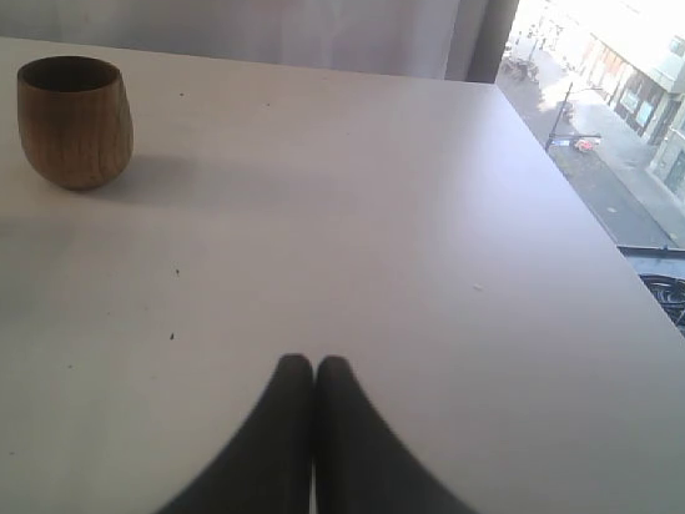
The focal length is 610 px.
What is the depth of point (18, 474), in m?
0.272
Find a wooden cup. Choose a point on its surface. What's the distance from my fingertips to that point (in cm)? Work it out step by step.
Where the fingertips would meet: pixel (316, 425), depth ≈ 12.0 cm
Wooden cup: pixel (74, 121), depth ≈ 41.1 cm
Ahead = object depth - fingertip depth = 41.1 - 12.0 = 29.1 cm
Right of the fingertips ≈ -15.7 cm
Down from the fingertips ≈ -12.1 cm
Straight-line distance = sqrt(ahead^2 + right^2 + down^2) = sqrt(29.1^2 + (-15.7)^2 + (-12.1)^2) = 35.2 cm
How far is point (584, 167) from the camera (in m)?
2.086
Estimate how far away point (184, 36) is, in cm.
72.8
